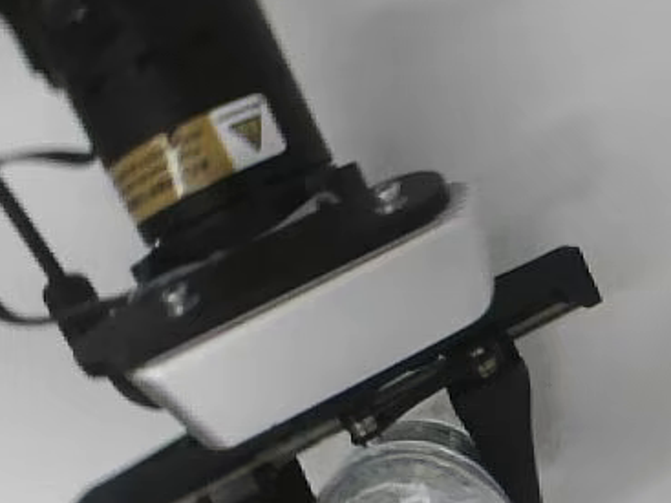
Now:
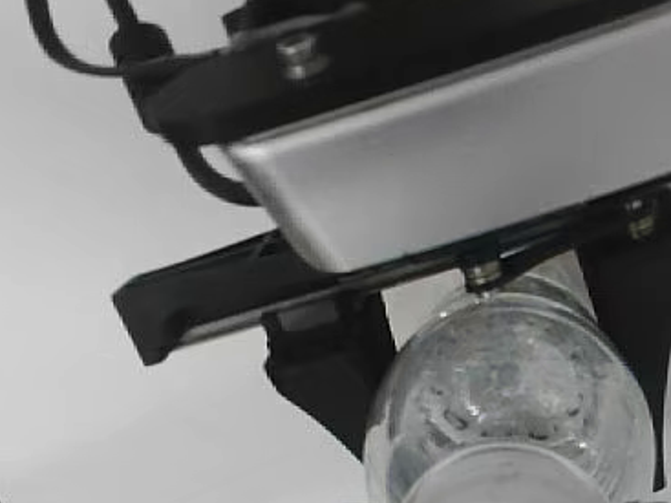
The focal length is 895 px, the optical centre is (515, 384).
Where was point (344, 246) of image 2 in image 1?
[228, 426]
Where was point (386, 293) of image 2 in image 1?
[302, 461]
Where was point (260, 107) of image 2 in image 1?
[154, 339]
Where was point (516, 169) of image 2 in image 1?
[347, 349]
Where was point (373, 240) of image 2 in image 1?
[252, 417]
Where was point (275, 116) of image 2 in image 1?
[166, 343]
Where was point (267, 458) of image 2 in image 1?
out of view
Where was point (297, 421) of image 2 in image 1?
out of view
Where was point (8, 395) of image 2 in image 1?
out of view
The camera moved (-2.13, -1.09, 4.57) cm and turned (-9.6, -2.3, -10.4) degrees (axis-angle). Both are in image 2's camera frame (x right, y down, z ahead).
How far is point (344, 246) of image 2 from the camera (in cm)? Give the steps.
Same point in image 1: (228, 426)
Lens distortion: small
Without the rotation = (228, 426) rotated by (9.6, 2.3, 10.4) degrees = (275, 227)
Shift in x = 275 - 344 = -69 px
Pixels from centre = 275 - 515 = -240 px
Depth = (focal length * move right - pixels from centre * move ahead) / shift = (895 * (-2.13) - (-240) * 4.57) / (-69) = (-1906.35 - (-1096.8)) / (-69) = -809.55 / (-69) = 11.7 cm
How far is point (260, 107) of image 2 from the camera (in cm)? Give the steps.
Same point in image 1: (154, 339)
Lens distortion: small
Without the rotation = (154, 339) rotated by (9.6, 2.3, 10.4) degrees = (213, 126)
Shift in x = 213 - 260 = -47 px
Pixels from centre = 213 - 515 = -302 px
Depth = (focal length * move right - pixels from centre * move ahead) / shift = (895 * (-2.13) - (-302) * 4.57) / (-47) = (-1906.35 - (-1380.14)) / (-47) = -526.21 / (-47) = 11.2 cm
